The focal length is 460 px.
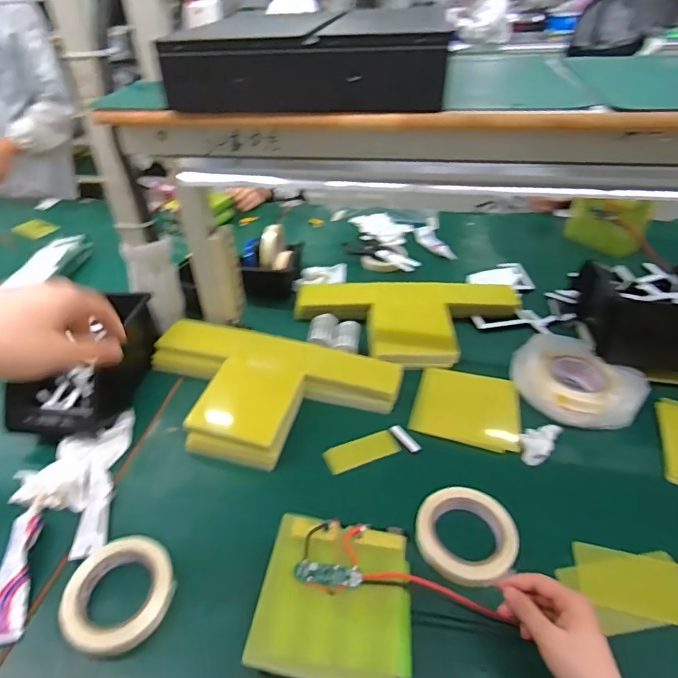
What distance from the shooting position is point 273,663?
1.382 feet

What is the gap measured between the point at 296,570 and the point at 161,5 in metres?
0.682

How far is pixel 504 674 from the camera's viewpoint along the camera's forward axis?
451 millimetres

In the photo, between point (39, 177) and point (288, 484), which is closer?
point (288, 484)

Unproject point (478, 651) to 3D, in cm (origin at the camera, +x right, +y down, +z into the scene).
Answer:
(13.2, 29.8, 46.6)

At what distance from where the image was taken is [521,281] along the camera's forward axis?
977 millimetres

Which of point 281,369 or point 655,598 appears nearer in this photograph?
point 655,598

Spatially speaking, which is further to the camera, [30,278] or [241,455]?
[30,278]

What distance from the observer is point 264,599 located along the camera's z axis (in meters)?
0.457

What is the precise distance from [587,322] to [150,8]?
0.837m

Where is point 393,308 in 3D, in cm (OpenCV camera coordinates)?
(9.2, -5.3, 79.8)

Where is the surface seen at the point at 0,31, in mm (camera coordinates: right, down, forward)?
(-978, -889, 1230)

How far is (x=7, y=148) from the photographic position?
1.425 metres

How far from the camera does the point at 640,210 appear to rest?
38.94 inches

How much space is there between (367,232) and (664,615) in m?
0.898

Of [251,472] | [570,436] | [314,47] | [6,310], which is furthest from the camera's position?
[570,436]

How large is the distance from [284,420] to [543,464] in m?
0.364

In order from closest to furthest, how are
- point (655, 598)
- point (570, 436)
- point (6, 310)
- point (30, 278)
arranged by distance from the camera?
point (6, 310)
point (655, 598)
point (570, 436)
point (30, 278)

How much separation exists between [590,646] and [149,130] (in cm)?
68.7

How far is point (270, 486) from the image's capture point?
2.076ft

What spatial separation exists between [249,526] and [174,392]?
285 millimetres

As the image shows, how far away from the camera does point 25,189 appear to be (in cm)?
154.4

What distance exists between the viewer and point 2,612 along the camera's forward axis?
494 mm
